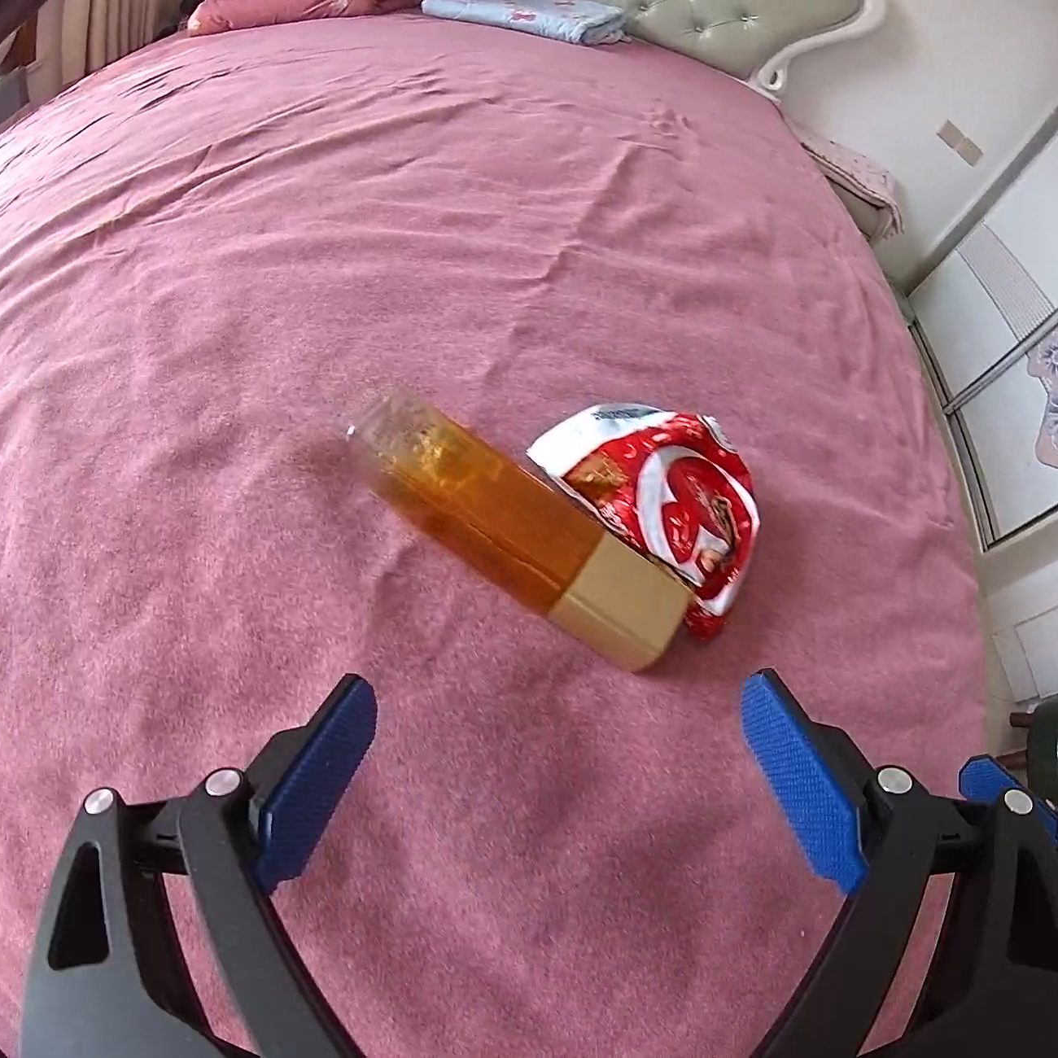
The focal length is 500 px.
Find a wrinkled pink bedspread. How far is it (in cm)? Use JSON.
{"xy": [486, 839], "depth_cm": 12.8}
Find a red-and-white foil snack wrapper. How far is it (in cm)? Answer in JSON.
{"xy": [662, 479], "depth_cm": 17.0}
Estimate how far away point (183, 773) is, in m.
0.107
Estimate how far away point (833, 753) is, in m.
0.077
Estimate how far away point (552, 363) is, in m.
0.211
